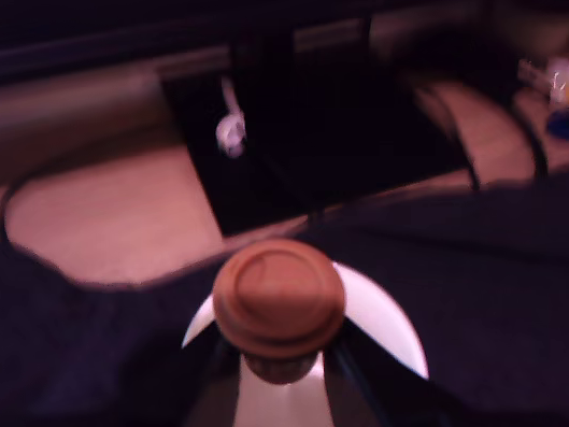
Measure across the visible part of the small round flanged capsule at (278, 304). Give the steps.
Real size ~ 2.9 cm
Opposite edges: (273, 240), (284, 360)
Size in pixels = sqrt((284 - 273)**2 + (360 - 240)**2) = 121 px
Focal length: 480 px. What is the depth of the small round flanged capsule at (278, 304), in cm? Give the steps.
Depth = focal length * real size / size in pixels = 480 * 2.9 / 121 = 11.5 cm
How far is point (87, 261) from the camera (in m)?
0.281
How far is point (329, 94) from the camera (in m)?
0.370
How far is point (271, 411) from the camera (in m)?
0.205
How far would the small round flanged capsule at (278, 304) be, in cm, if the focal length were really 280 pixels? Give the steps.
Depth = focal length * real size / size in pixels = 280 * 2.9 / 121 = 6.7 cm
